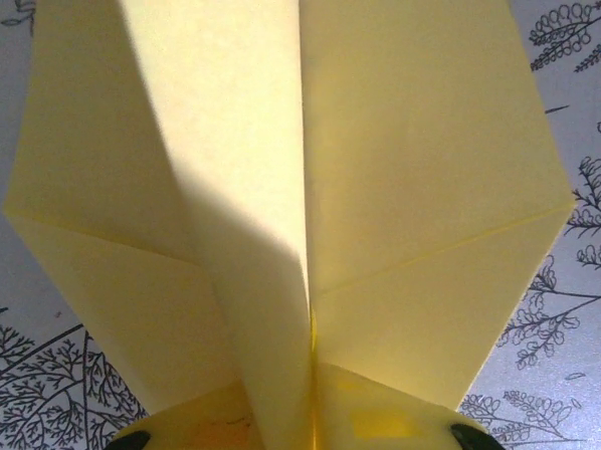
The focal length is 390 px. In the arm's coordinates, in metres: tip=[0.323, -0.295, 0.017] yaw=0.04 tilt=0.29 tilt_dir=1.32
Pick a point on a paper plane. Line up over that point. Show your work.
Paper plane: at (410, 181)
Where the gripper would land: (300, 383)
Gap right in the picture ~ 0.025 m
Gap up in the picture ~ 0.048 m
Picture right, in the arm's axes = (cos(yaw), sin(yaw)) = (cos(0.04), sin(0.04)) = (0.999, 0.040)
Picture up, in the arm's axes = (-sin(yaw), cos(yaw)) = (-0.040, 0.999)
Move = gap right * picture right + gap up * picture up = 0.025 * (0.999, 0.040) + 0.048 * (-0.040, 0.999) = (0.023, 0.049) m
Goal = tip + move = (0.323, -0.295) + (0.023, 0.049) = (0.346, -0.246) m
Distance to move = sqrt(0.023**2 + 0.049**2) = 0.054 m
Lined up already (within 0.02 m)? 0.054 >= 0.02, so no
